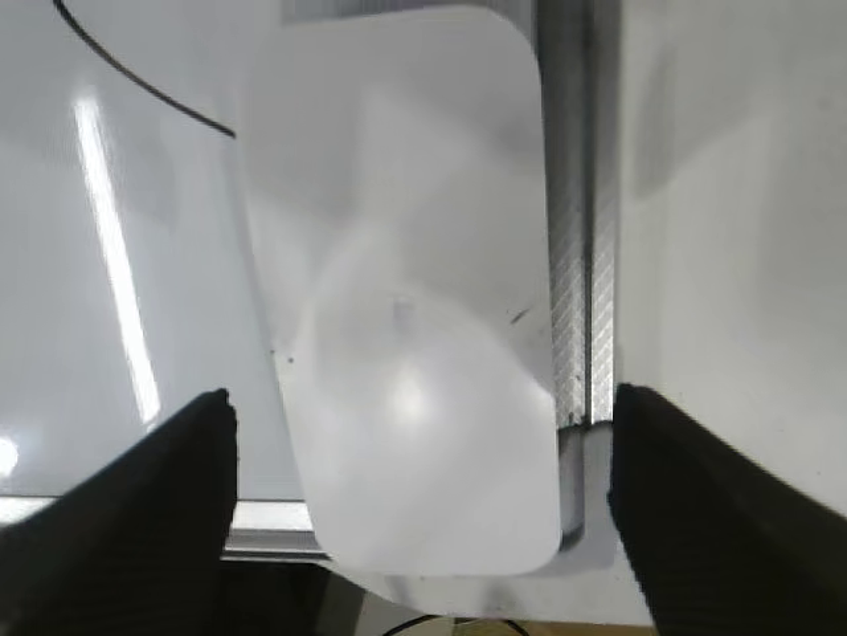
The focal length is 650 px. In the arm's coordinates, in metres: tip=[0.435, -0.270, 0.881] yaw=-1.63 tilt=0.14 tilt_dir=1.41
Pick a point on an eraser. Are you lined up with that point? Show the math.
Eraser: pixel (412, 305)
Going straight down, the gripper lands at: (429, 382)
Offset right in the image ≈ -0.004 m
Offset up in the image ≈ 0.018 m
Image right, in the arm's axes = (cos(yaw), sin(yaw)) = (cos(-1.63), sin(-1.63)) = (-0.059, -0.998)
Image up, in the arm's axes = (-sin(yaw), cos(yaw)) = (0.998, -0.059)
Move = offset right · image right + offset up · image up = -0.004 · (-0.059, -0.998) + 0.018 · (0.998, -0.059) = (0.018, 0.003) m
New position = tip + move = (0.435, -0.270) + (0.018, 0.003) = (0.453, -0.267) m
Distance to move = √(0.018² + 0.003²) = 0.018 m
Lined up (within 0.02 m)? 0.018 < 0.02, so yes
